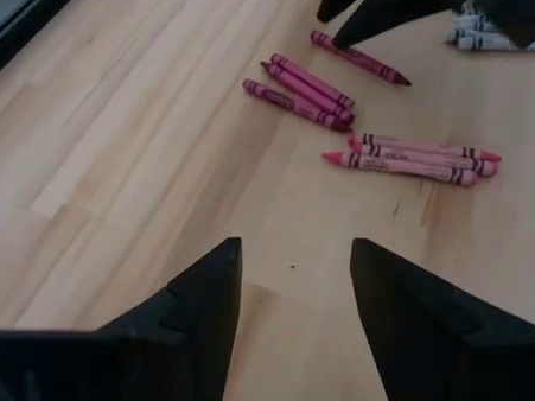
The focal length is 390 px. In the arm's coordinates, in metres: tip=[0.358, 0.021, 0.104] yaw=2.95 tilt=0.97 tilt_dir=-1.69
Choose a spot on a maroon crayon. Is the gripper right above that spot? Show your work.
Maroon crayon: pixel (290, 81)
Going straight down, the gripper lands at: (308, 347)
Gap right in the picture ~ -0.001 m
Gap up in the picture ~ 0.184 m
Picture right, in the arm's axes = (cos(yaw), sin(yaw)) = (cos(2.95), sin(2.95)) = (-0.982, 0.190)
Picture up, in the arm's axes = (-sin(yaw), cos(yaw)) = (-0.190, -0.982)
Move = gap right * picture right + gap up * picture up = -0.001 * (-0.982, 0.190) + 0.184 * (-0.190, -0.982) = (-0.034, -0.181) m
Target = tip + move = (0.358, 0.021) + (-0.034, -0.181) = (0.324, -0.160) m
Distance to move = sqrt((-0.034)**2 + (-0.181)**2) = 0.184 m
Lined up (within 0.02 m)? 0.184 >= 0.02, so no
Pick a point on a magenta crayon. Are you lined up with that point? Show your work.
Magenta crayon: pixel (350, 55)
Going straight down, the gripper lands at: (308, 347)
Gap right in the picture ~ 0.047 m
Gap up in the picture ~ 0.207 m
Picture right, in the arm's axes = (cos(yaw), sin(yaw)) = (cos(2.95), sin(2.95)) = (-0.982, 0.190)
Picture up, in the arm's axes = (-sin(yaw), cos(yaw)) = (-0.190, -0.982)
Move = gap right * picture right + gap up * picture up = 0.047 * (-0.982, 0.190) + 0.207 * (-0.190, -0.982) = (-0.085, -0.194) m
Target = tip + move = (0.358, 0.021) + (-0.085, -0.194) = (0.273, -0.173) m
Distance to move = sqrt((-0.085)**2 + (-0.194)**2) = 0.212 m
Lined up (within 0.02 m)? 0.212 >= 0.02, so no
